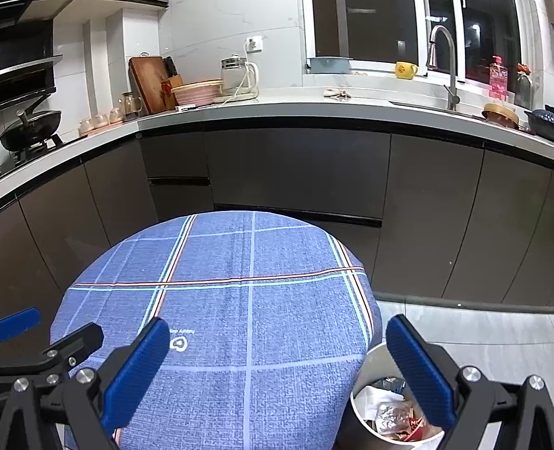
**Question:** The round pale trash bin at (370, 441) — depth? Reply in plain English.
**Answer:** Approximately 0.279 m.

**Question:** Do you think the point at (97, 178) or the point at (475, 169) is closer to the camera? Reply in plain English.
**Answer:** The point at (475, 169) is closer.

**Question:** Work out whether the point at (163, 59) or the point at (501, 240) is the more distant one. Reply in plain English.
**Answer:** The point at (163, 59) is deeper.

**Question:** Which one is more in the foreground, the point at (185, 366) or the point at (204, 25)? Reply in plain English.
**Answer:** The closer one is the point at (185, 366).

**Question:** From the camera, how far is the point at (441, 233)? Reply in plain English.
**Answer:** Looks like 0.855 m.

